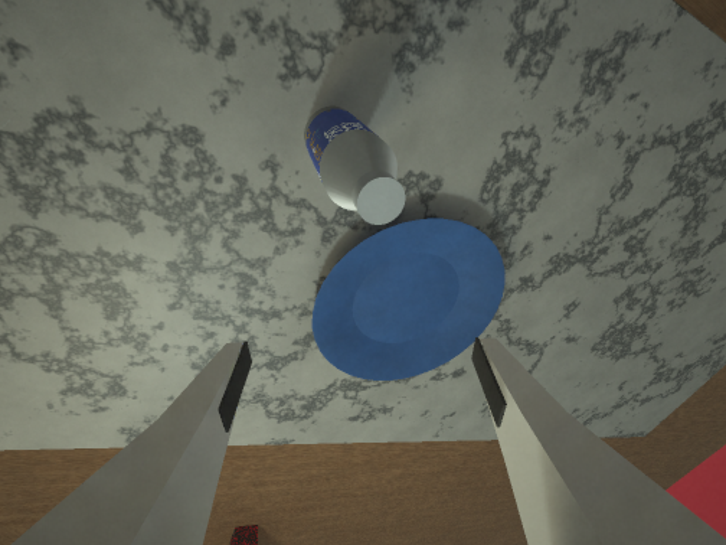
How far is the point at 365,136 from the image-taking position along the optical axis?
23.7 centimetres

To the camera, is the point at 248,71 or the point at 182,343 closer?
the point at 248,71

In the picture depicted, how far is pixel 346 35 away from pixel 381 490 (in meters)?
2.366

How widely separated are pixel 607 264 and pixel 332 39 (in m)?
0.501

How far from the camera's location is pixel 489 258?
452 millimetres

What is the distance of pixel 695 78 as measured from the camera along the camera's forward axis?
0.408 meters

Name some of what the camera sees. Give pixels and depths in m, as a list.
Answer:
- plate (408, 299): 0.477 m
- bottle (355, 165): 0.225 m

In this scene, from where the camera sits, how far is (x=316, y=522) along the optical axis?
214.5 cm

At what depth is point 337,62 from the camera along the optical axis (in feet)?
1.019

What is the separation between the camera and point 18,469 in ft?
4.335

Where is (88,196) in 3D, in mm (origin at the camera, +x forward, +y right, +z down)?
(319, -245, -67)

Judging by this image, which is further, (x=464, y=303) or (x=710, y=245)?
(x=710, y=245)

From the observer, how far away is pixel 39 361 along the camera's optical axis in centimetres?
39.6

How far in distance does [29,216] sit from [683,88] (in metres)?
0.687

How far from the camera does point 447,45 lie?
32.5 centimetres

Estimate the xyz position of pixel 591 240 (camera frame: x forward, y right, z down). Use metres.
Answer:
(0.508, 0.323, -0.046)

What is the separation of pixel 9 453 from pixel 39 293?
4.759 ft

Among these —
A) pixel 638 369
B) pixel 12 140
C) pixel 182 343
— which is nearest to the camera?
pixel 12 140
